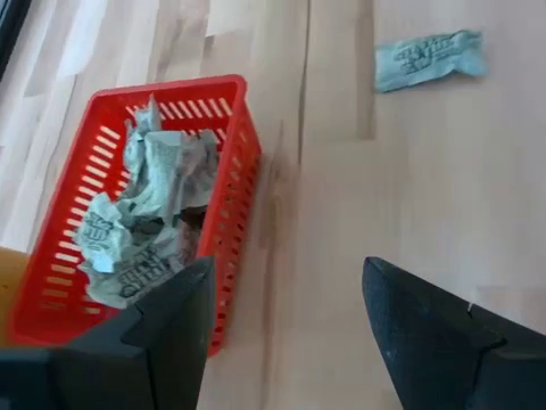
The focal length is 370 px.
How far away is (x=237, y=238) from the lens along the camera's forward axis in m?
0.20

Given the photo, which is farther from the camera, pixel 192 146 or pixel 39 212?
pixel 39 212

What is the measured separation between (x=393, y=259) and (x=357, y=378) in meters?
0.06

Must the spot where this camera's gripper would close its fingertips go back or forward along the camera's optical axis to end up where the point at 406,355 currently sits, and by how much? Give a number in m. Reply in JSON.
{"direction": "back", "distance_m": 0.027}

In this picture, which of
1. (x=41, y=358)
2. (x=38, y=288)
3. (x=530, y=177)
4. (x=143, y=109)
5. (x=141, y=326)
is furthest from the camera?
(x=143, y=109)

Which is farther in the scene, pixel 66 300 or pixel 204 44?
pixel 204 44

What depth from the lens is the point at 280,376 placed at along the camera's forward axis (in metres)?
0.18

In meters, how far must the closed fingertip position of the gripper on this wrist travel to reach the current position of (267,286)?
0.10

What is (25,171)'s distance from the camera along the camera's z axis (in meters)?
0.32

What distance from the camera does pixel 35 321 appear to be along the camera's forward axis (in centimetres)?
19.1

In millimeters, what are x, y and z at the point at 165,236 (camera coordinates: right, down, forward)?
(-53, 15, 180)

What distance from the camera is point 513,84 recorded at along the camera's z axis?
0.19m

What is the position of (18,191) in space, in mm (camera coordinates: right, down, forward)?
(-227, -12, 316)

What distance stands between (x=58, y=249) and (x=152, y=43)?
0.20 m

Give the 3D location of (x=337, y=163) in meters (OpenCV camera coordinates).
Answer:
(0.037, -0.024, 0.214)

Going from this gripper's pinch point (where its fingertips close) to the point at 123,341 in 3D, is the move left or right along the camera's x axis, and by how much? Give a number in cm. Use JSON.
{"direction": "left", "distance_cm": 3.0}

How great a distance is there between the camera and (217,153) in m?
0.23

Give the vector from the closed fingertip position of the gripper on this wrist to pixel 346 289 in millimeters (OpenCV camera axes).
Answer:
(32, 23, 78)

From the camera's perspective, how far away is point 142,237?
18.1cm

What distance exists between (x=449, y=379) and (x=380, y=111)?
0.569 ft

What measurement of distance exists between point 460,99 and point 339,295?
0.12 m

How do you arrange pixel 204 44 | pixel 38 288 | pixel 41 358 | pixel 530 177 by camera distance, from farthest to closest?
pixel 204 44
pixel 38 288
pixel 530 177
pixel 41 358

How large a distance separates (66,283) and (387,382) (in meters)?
0.18

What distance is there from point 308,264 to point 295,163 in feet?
0.20

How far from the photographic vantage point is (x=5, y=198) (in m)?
0.32

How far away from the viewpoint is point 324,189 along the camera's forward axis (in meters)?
0.21

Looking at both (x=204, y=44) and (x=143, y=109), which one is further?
(x=204, y=44)
